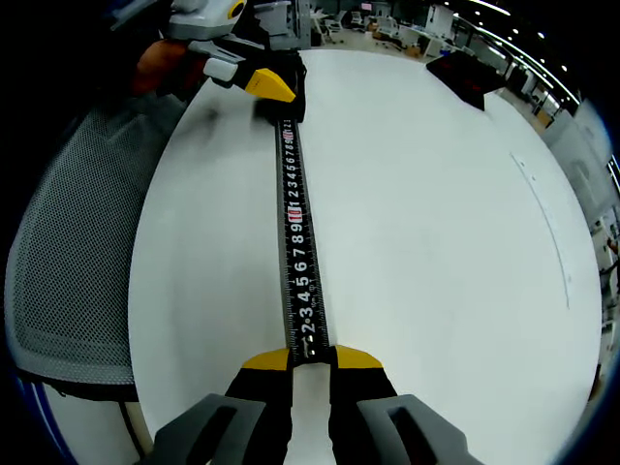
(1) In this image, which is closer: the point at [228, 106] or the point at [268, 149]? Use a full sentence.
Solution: Looking at the point at [228, 106] and the point at [268, 149], what sits nearer the lens is the point at [268, 149].
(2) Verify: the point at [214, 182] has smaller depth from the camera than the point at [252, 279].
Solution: no
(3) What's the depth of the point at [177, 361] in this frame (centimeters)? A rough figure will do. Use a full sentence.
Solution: By my estimate, the point at [177, 361] is 12 cm from the camera.
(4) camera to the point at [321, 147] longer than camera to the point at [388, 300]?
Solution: yes
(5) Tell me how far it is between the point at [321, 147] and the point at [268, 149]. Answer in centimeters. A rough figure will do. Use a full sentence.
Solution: Measured in 3D, the distance from the point at [321, 147] to the point at [268, 149] is 5 cm.
